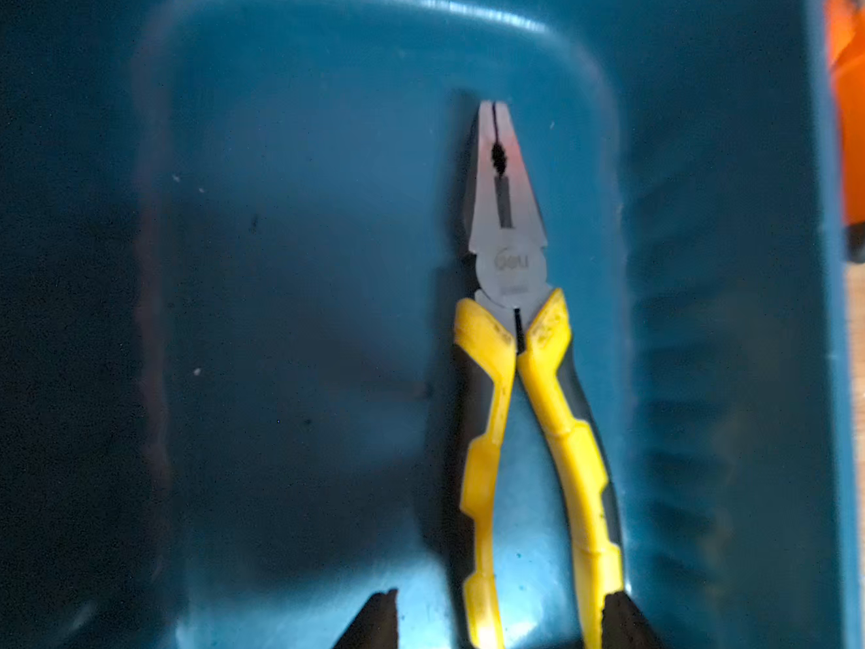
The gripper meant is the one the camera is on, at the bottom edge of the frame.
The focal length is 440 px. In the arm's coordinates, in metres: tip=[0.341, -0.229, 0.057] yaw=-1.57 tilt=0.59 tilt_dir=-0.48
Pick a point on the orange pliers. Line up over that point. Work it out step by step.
Orange pliers: pixel (858, 28)
Spot straight below the gripper: (466, 570)
Error right in the picture: about 0.152 m
Error up in the picture: about 0.173 m
Picture right, in the arm's axes = (cos(yaw), sin(yaw)) = (cos(-1.57), sin(-1.57)) = (0.001, -1.000)
Picture up, in the arm's axes = (-sin(yaw), cos(yaw)) = (1.000, 0.001)
Move = error right * picture right + error up * picture up = 0.152 * (0.001, -1.000) + 0.173 * (1.000, 0.001) = (0.173, -0.152) m
New position = tip + move = (0.341, -0.229) + (0.173, -0.152) = (0.514, -0.381) m
Length of the move = sqrt(0.173^2 + (-0.152)^2) = 0.230 m
Lined up to begin with (within 0.02 m)? 0.230 >= 0.02, so no
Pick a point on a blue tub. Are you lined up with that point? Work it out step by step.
Blue tub: pixel (166, 276)
Spot straight below the gripper: (466, 570)
Error right in the picture: about -0.075 m
Error up in the picture: about 0.071 m
Picture right, in the arm's axes = (cos(yaw), sin(yaw)) = (cos(-1.57), sin(-1.57)) = (0.001, -1.000)
Picture up, in the arm's axes = (-sin(yaw), cos(yaw)) = (1.000, 0.001)
Move = error right * picture right + error up * picture up = -0.075 * (0.001, -1.000) + 0.071 * (1.000, 0.001) = (0.071, 0.075) m
New position = tip + move = (0.341, -0.229) + (0.071, 0.075) = (0.412, -0.154) m
Length of the move = sqrt(0.071^2 + 0.075^2) = 0.103 m
Lined up (within 0.02 m)? 0.103 >= 0.02, so no
